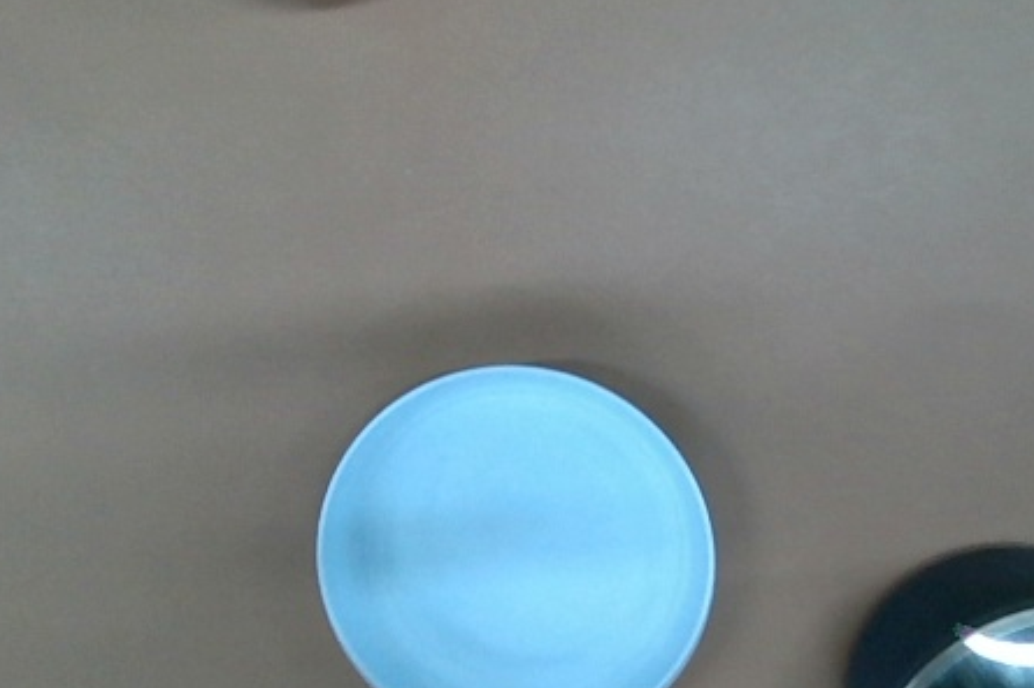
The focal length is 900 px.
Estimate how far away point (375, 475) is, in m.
0.461
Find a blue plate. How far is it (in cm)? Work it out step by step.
Position in the image: (519, 561)
Opposite edges: (329, 495), (706, 621)
Apparent span = √((706 − 329)² + (621 − 495)²) = 397 px
Real span ≈ 20.1 cm
Distance from the camera = focal length × real span ÷ apparent span = 900 × 20.1 ÷ 397 = 45.6 cm
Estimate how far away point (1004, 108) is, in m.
0.411
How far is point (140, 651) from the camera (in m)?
0.505
